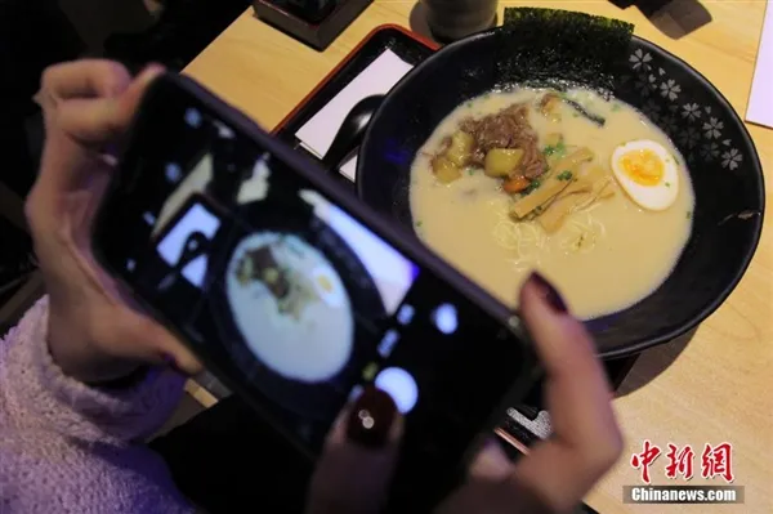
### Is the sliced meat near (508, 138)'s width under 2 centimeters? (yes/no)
No

